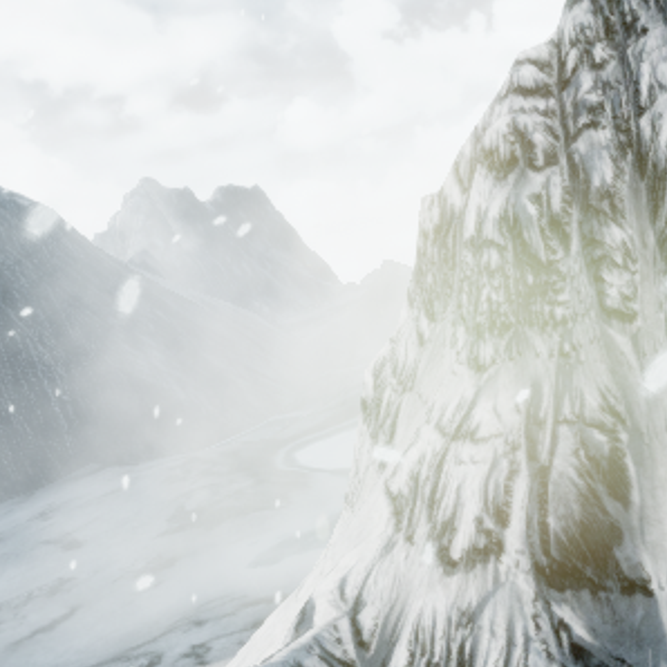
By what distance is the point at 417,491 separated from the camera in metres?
3.74

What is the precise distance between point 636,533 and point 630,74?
273 cm

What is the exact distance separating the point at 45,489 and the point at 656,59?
765 inches

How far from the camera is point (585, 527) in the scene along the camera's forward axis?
302 cm

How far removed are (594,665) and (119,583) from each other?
911 centimetres

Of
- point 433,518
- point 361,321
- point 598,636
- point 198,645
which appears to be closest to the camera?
point 598,636

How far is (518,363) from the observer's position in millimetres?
3757

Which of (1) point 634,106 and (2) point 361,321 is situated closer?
(1) point 634,106

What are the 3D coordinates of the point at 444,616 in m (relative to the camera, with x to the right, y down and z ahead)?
(0.49, 1.18, 3.18)

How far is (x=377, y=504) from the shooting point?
4.13 meters

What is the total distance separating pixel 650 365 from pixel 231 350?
80.9ft

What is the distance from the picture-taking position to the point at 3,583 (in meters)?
13.1

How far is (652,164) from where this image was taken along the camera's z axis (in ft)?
12.2

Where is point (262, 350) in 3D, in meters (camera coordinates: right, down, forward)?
(-2.64, 0.50, 29.46)

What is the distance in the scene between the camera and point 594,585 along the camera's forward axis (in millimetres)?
2931

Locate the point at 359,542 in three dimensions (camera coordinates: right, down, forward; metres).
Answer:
(0.17, 1.11, 4.07)

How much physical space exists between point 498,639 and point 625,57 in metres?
3.40

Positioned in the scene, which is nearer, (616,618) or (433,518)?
(616,618)

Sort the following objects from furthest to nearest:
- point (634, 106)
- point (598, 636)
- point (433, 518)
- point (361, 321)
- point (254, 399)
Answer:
point (361, 321), point (254, 399), point (634, 106), point (433, 518), point (598, 636)

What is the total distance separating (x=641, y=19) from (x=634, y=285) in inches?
74.7

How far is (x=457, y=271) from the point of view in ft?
15.3

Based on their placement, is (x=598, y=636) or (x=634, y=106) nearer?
(x=598, y=636)

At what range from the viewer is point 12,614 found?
34.6ft
